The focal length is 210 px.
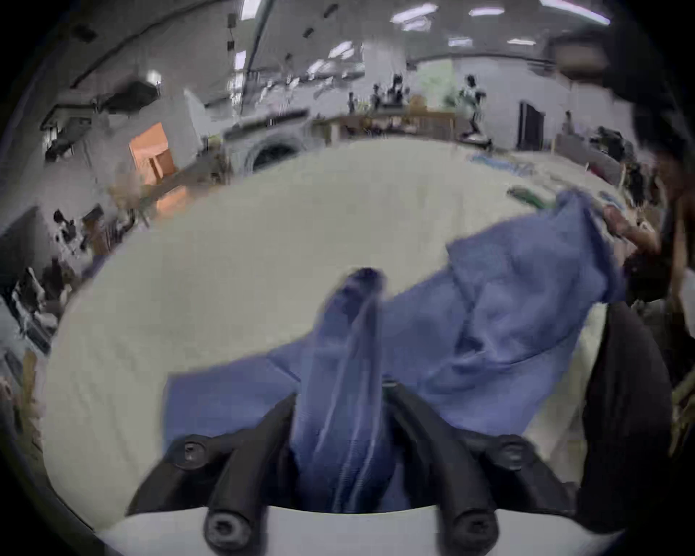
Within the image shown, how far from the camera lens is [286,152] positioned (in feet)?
3.864

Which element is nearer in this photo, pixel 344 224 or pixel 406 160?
pixel 344 224

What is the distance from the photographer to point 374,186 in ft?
1.163

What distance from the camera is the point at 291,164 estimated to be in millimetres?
642

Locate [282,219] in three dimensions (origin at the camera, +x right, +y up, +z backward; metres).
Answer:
(-0.101, 0.091, -0.302)

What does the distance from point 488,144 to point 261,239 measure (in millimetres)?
4126

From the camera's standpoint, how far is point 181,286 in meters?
0.218

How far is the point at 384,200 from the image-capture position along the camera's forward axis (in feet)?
0.989

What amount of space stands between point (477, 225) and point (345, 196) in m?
0.214

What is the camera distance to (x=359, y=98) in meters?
4.579

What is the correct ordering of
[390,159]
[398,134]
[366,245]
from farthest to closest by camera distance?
[398,134], [390,159], [366,245]

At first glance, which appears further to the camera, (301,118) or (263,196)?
(301,118)

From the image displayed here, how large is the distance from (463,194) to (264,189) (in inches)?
17.61

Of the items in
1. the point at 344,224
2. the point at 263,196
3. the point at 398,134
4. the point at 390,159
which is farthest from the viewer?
the point at 398,134

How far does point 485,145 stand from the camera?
254.7cm

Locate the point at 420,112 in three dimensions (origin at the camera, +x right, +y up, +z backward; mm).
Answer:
(615, 1419, -1319)

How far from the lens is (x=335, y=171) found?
1.523ft

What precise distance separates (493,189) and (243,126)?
1.322 meters

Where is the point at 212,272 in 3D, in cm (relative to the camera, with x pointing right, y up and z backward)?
(-17.2, 0.8, -22.7)

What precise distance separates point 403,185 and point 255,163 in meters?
1.187

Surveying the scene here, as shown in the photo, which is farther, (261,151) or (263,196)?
(261,151)

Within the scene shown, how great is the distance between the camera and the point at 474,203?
27.1 cm

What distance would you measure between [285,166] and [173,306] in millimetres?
638
